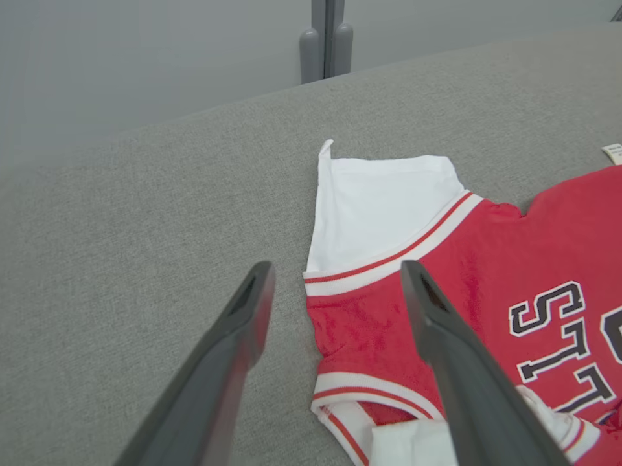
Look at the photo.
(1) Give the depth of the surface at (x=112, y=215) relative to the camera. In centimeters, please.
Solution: approximately 27.8 centimeters
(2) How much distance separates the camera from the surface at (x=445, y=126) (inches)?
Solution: approximately 12.0 inches
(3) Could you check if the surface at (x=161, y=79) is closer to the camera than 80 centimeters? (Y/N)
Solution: Y
